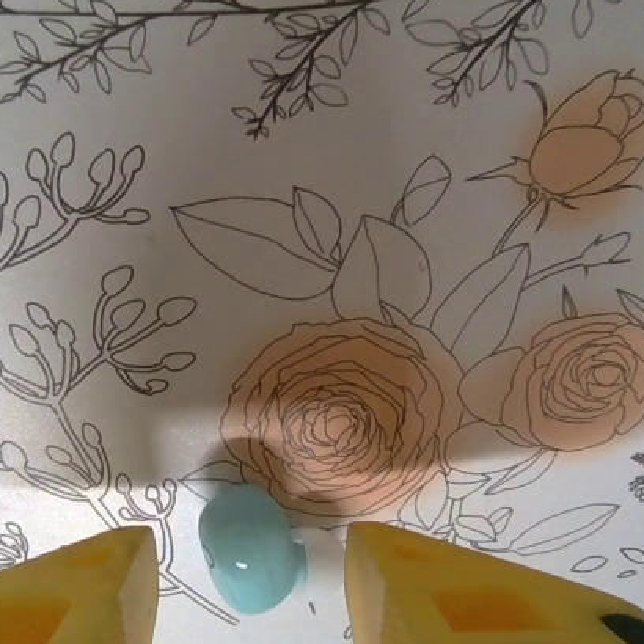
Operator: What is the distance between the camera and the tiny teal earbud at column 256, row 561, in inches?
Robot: 4.0 in
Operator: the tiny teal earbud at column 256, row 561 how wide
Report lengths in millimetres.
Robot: 15 mm
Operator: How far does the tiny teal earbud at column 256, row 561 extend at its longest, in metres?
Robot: 0.021 m
